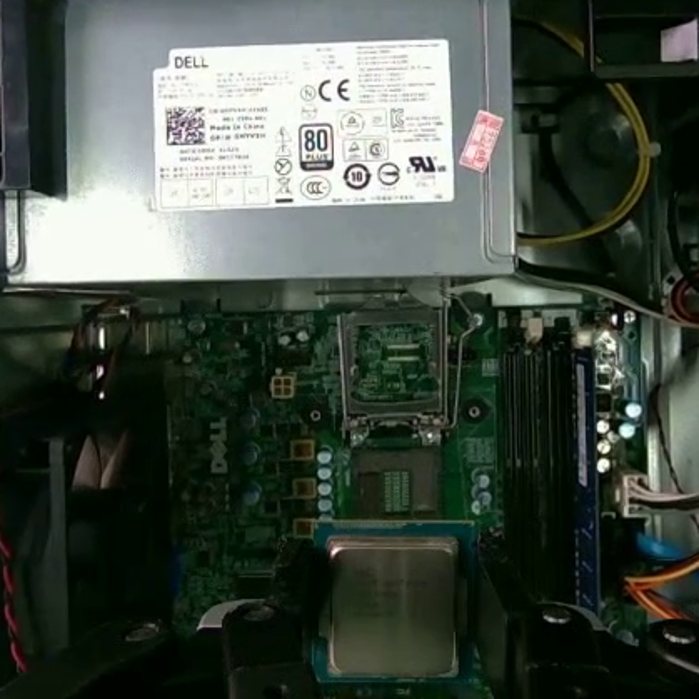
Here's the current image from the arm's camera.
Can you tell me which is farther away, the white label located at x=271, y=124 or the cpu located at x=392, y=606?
the white label
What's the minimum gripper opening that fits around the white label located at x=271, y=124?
roughly 4.2 cm
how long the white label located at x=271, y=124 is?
roughly 7.8 cm
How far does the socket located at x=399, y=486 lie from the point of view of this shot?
roughly 31.1 cm
